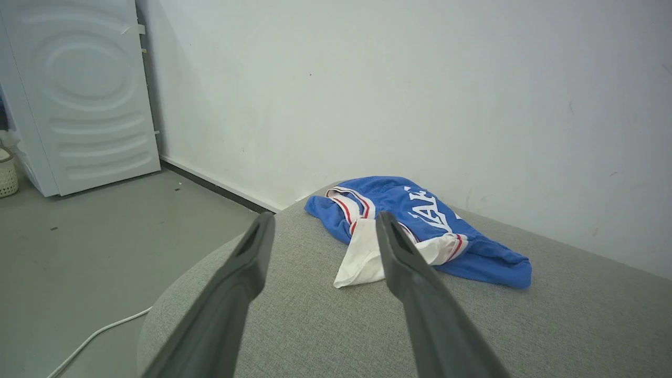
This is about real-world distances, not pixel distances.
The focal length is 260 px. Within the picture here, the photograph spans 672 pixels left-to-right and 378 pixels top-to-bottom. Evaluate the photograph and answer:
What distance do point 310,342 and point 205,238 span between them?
798 millimetres

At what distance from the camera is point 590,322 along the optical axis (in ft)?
0.870

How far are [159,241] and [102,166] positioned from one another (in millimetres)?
545

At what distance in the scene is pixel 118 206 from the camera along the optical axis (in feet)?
3.443

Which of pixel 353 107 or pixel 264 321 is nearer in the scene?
pixel 264 321

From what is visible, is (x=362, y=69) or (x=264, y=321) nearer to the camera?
(x=264, y=321)

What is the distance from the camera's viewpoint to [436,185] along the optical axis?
0.683 metres

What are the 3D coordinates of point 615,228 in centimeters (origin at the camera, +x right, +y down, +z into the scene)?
(58.3, 9.6, 50.7)

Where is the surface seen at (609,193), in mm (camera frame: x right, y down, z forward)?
(556, 23, 496)

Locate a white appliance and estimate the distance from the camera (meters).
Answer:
[79,95], 0.963 meters

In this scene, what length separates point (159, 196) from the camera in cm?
114.6

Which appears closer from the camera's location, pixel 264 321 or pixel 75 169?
pixel 264 321

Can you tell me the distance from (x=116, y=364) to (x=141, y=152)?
1015mm

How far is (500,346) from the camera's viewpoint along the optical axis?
0.239 meters

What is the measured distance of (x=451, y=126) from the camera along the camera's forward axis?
0.619 metres

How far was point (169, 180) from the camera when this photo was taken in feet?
4.281

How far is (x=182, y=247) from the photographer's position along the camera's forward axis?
860mm

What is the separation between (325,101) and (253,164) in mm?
433
